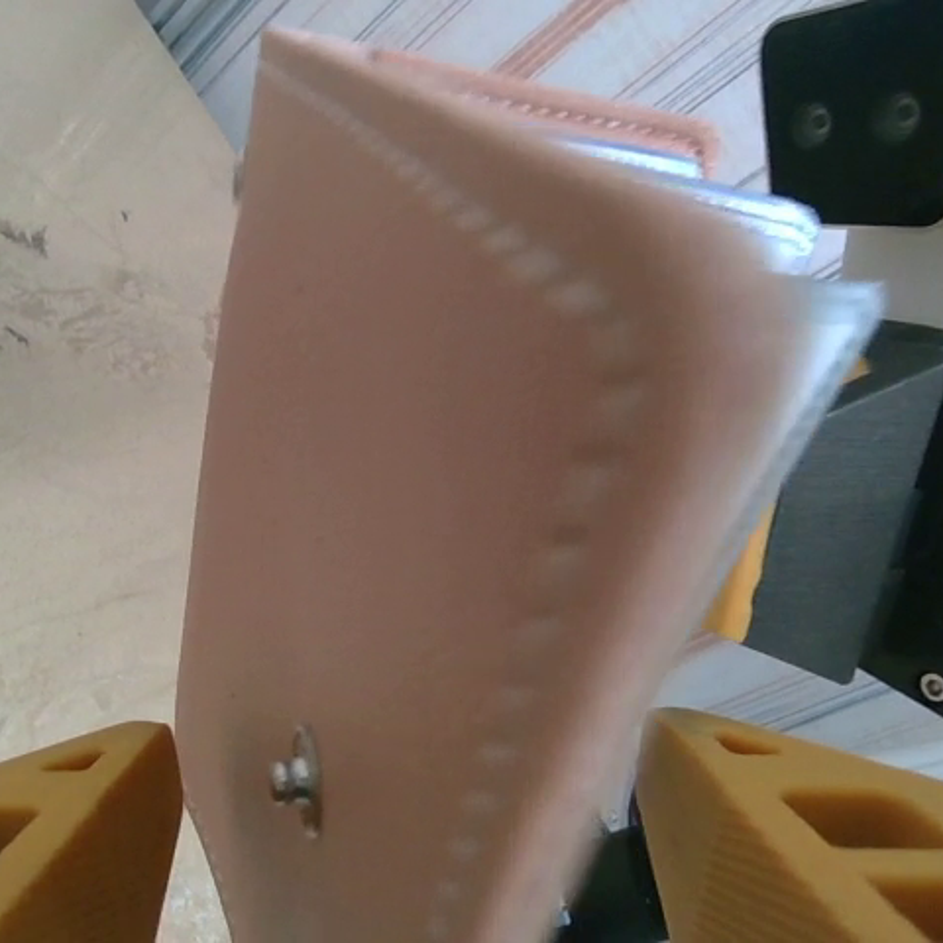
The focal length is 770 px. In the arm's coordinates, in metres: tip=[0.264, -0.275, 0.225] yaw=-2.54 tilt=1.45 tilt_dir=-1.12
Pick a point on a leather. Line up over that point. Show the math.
Leather: at (513, 388)
Spot straight below the gripper: left of the image
Error right in the image: about -0.035 m (measured in the arm's xy plane; from this camera angle, the point appears right of the landing spot)
Error up in the image: about -0.005 m
Image right, in the arm's axes = (cos(yaw), sin(yaw)) = (cos(-2.54), sin(-2.54)) = (-0.824, -0.566)
Image up, in the arm's axes = (-sin(yaw), cos(yaw)) = (0.566, -0.824)
Move = error right * image right + error up * image up = -0.035 * (-0.824, -0.566) + (-0.005) * (0.566, -0.824) = (0.026, 0.024) m
New position = tip + move = (0.264, -0.275) + (0.026, 0.024) = (0.290, -0.251) m
Length of the move = sqrt(0.026^2 + 0.024^2) = 0.035 m
Already lined up (within 0.02 m)? 0.035 >= 0.02, so no
